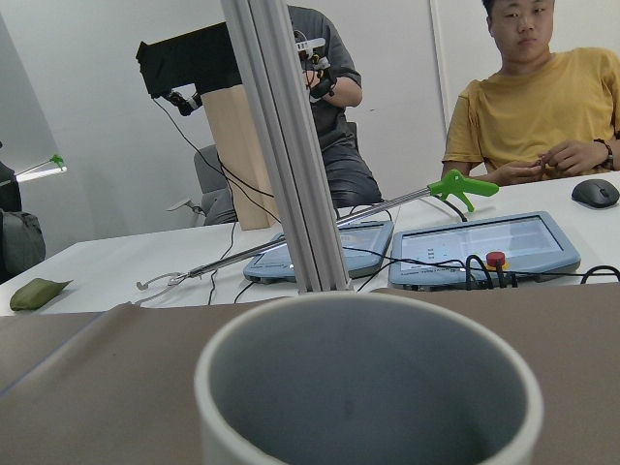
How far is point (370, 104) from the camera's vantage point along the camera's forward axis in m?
2.355

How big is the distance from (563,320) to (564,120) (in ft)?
3.294

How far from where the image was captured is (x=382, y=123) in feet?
7.802

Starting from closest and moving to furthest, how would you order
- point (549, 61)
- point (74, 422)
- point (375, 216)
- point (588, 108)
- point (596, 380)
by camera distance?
point (596, 380) → point (74, 422) → point (375, 216) → point (588, 108) → point (549, 61)

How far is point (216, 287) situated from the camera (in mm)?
970

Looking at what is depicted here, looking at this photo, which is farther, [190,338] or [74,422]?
[190,338]

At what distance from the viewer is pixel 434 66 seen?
7.247ft

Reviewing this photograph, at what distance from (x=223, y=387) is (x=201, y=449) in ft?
1.053

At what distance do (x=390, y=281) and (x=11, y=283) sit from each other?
3.862ft

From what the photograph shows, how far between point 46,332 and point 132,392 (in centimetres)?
30.0

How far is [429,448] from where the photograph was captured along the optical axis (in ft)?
0.477

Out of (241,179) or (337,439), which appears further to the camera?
(241,179)

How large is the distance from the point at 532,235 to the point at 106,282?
0.998m

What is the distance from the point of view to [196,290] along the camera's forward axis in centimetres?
97.8

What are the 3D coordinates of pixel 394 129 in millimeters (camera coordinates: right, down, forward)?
(442, -538, 2369)

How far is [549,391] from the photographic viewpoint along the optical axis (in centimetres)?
37.1

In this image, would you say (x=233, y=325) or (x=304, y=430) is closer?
(x=233, y=325)

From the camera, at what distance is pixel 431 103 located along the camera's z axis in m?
2.273

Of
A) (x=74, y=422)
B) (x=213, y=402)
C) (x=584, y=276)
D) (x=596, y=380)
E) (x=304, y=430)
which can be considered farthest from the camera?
(x=584, y=276)

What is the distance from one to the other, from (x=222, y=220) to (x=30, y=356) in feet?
2.913

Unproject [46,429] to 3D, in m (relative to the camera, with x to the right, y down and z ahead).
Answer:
(-0.282, 0.212, 0.476)

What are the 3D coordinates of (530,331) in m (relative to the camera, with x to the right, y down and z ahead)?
(0.219, 0.101, 0.447)

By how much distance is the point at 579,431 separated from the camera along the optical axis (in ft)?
1.078
